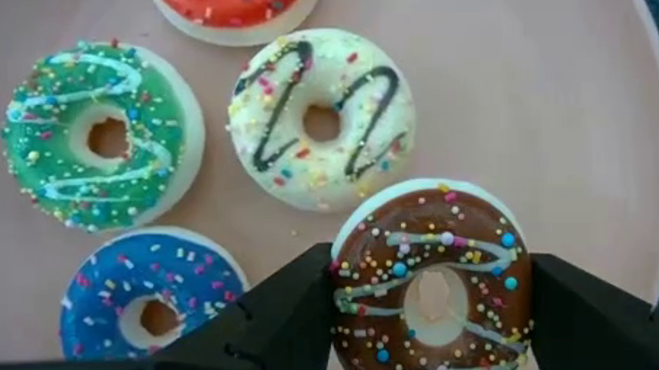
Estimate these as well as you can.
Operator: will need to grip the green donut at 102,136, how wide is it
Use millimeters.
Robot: The green donut at 102,136: about 47 millimeters.
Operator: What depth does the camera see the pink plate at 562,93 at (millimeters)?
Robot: Roughly 139 millimeters.
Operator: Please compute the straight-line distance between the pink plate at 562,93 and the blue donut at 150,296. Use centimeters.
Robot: About 12.6 centimeters, straight-line.
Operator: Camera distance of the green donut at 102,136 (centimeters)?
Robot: Roughly 12.1 centimeters from the viewpoint.
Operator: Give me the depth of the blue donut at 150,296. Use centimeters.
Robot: Roughly 12.0 centimeters.
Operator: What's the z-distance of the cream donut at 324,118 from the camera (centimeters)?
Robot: The camera is 12.8 centimeters from the cream donut at 324,118.
